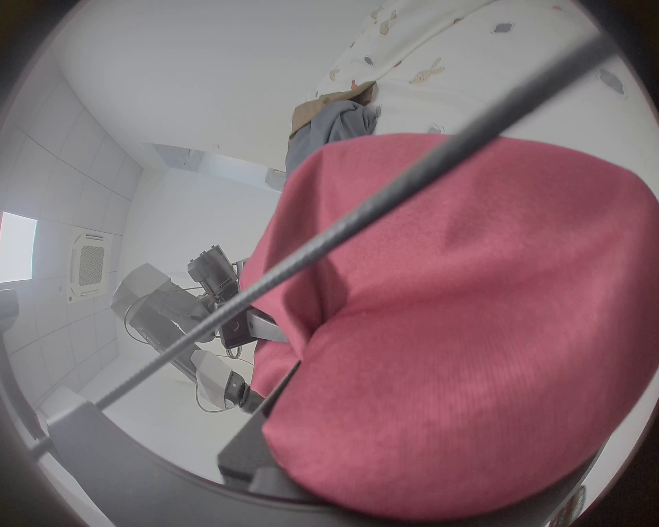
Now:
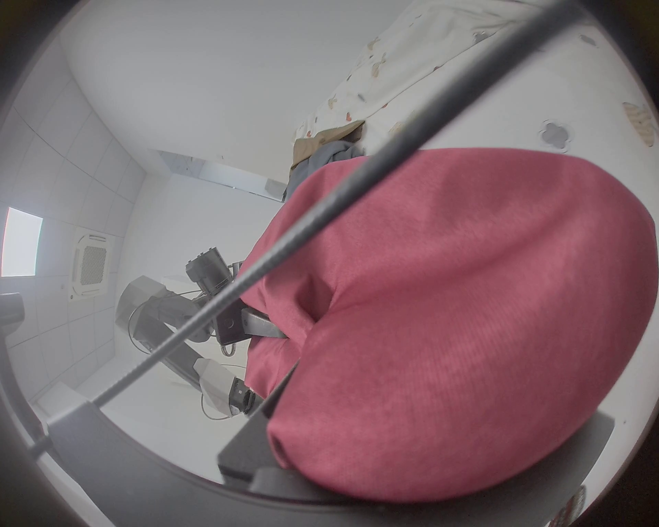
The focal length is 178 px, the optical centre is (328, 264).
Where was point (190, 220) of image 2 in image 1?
[189, 215]
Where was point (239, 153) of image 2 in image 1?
[235, 141]
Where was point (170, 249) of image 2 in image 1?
[169, 246]
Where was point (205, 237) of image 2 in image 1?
[204, 231]
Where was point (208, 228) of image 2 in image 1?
[207, 222]
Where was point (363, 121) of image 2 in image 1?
[374, 82]
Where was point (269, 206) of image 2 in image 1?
[270, 198]
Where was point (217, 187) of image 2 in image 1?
[216, 180]
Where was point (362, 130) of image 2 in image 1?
[372, 92]
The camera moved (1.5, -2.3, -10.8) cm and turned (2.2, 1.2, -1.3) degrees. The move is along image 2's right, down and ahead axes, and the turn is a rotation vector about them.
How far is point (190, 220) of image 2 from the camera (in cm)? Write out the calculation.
In image 1: (189, 215)
Lens distortion: too large to triangulate
Depth ≈ 242.2 cm
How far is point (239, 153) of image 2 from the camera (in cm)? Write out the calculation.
In image 1: (235, 141)
Lens distortion: too large to triangulate
Depth ≈ 153.5 cm
